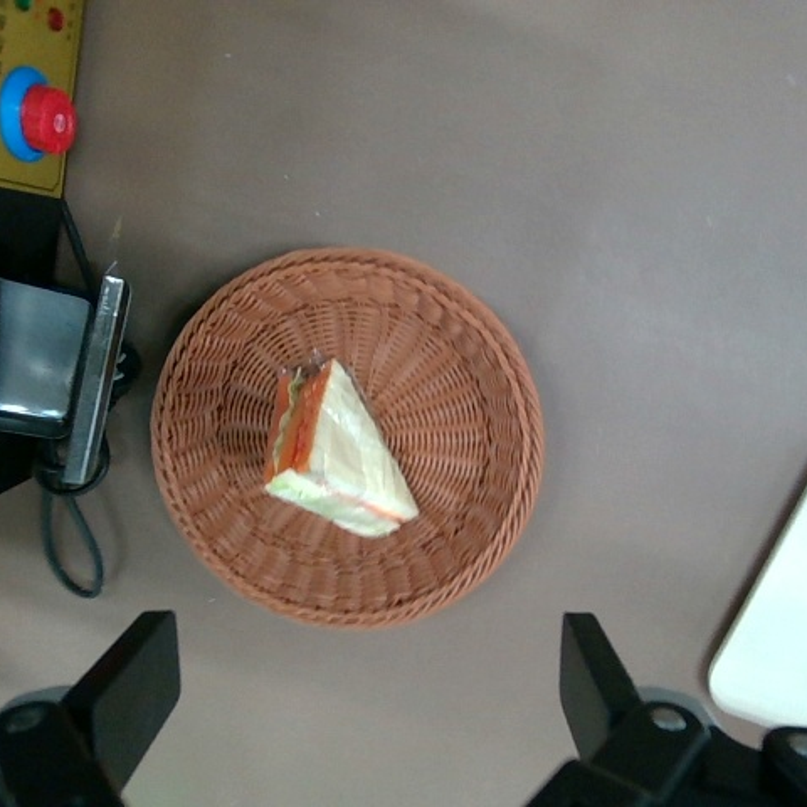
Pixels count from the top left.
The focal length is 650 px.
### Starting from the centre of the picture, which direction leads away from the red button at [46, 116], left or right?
right

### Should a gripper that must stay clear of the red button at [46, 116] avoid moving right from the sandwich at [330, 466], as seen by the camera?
no

